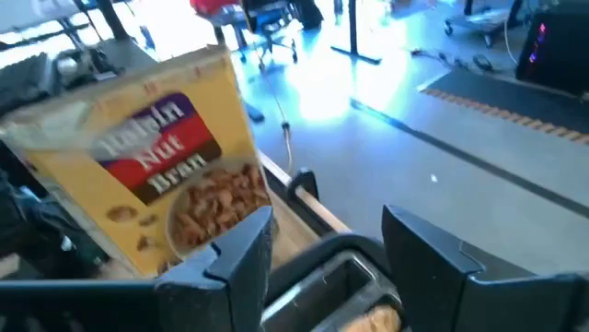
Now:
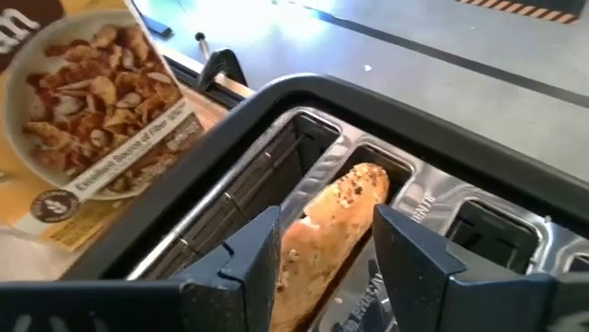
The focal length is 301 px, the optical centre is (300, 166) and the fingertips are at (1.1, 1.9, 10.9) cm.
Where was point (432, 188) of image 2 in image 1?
out of view
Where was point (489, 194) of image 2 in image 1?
out of view
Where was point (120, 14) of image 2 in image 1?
[250, 157]
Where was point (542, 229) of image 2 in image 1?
out of view
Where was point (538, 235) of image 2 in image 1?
out of view
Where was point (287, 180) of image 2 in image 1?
[335, 299]
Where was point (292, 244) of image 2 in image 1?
out of view
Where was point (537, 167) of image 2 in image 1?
out of view
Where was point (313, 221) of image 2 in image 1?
out of view
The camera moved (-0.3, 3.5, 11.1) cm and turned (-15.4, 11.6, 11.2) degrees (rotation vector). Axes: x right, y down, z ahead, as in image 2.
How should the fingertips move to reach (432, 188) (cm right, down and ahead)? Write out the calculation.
Same point in image 1: out of view, so can't triangulate
Depth ≈ 14.5 cm
Right of the camera = (x - centre x) * depth / focal length = (432 - 300) * 14.5 / 301 = 6.4 cm
Down from the camera = (y - centre y) * depth / focal length = (188 - 166) * 14.5 / 301 = 1.1 cm
Offset = (right, down, depth) - fingertips = (6.4, 1.1, 14.5) - (1.1, 1.9, 10.9) = (5.3, -0.8, 3.6) cm
Is that point where the fingertips would close? no
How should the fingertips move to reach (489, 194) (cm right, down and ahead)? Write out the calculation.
Same point in image 1: out of view, so can't triangulate
Depth ≈ 14.0 cm
Right of the camera = (x - centre x) * depth / focal length = (489 - 300) * 14.0 / 301 = 8.8 cm
Down from the camera = (y - centre y) * depth / focal length = (194 - 166) * 14.0 / 301 = 1.3 cm
Offset = (right, down, depth) - fingertips = (8.8, 1.3, 14.0) - (1.1, 1.9, 10.9) = (7.7, -0.6, 3.1) cm
Is that point where the fingertips would close? no
